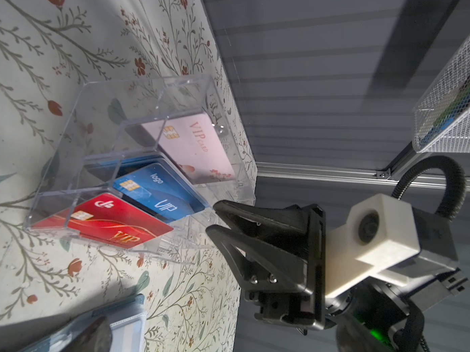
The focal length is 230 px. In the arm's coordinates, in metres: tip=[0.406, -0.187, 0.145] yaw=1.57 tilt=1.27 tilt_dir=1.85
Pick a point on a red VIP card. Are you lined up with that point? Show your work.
Red VIP card: at (106, 219)
Going straight down, the gripper lands at: (11, 278)
Offset right in the picture ~ 0.040 m
Offset up in the picture ~ 0.025 m
Picture right, in the arm's axes = (cos(yaw), sin(yaw)) = (cos(1.57), sin(1.57)) = (0.001, 1.000)
Picture up, in the arm's axes = (-sin(yaw), cos(yaw)) = (-1.000, 0.001)
Move = offset right * picture right + offset up * picture up = 0.040 * (0.001, 1.000) + 0.025 * (-1.000, 0.001) = (-0.025, 0.040) m
New position = tip + move = (0.406, -0.187) + (-0.025, 0.040) = (0.381, -0.147) m
Distance to move = sqrt((-0.025)**2 + 0.040**2) = 0.047 m
Lined up (within 0.02 m)? 0.047 >= 0.02, so no
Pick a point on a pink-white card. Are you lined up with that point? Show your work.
Pink-white card: at (189, 142)
Going straight down, the gripper lands at: (11, 278)
Offset right in the picture ~ 0.065 m
Offset up in the picture ~ 0.073 m
Picture right, in the arm's axes = (cos(yaw), sin(yaw)) = (cos(1.57), sin(1.57)) = (0.001, 1.000)
Picture up, in the arm's axes = (-sin(yaw), cos(yaw)) = (-1.000, 0.001)
Move = offset right * picture right + offset up * picture up = 0.065 * (0.001, 1.000) + 0.073 * (-1.000, 0.001) = (-0.073, 0.065) m
New position = tip + move = (0.406, -0.187) + (-0.073, 0.065) = (0.333, -0.122) m
Distance to move = sqrt((-0.073)**2 + 0.065**2) = 0.098 m
Lined up (within 0.02 m)? 0.098 >= 0.02, so no
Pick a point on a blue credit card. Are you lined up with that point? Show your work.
Blue credit card: at (153, 184)
Going straight down, the gripper lands at: (11, 278)
Offset right in the picture ~ 0.052 m
Offset up in the picture ~ 0.047 m
Picture right, in the arm's axes = (cos(yaw), sin(yaw)) = (cos(1.57), sin(1.57)) = (0.001, 1.000)
Picture up, in the arm's axes = (-sin(yaw), cos(yaw)) = (-1.000, 0.001)
Move = offset right * picture right + offset up * picture up = 0.052 * (0.001, 1.000) + 0.047 * (-1.000, 0.001) = (-0.047, 0.052) m
New position = tip + move = (0.406, -0.187) + (-0.047, 0.052) = (0.359, -0.135) m
Distance to move = sqrt((-0.047)**2 + 0.052**2) = 0.070 m
Lined up (within 0.02 m)? 0.070 >= 0.02, so no
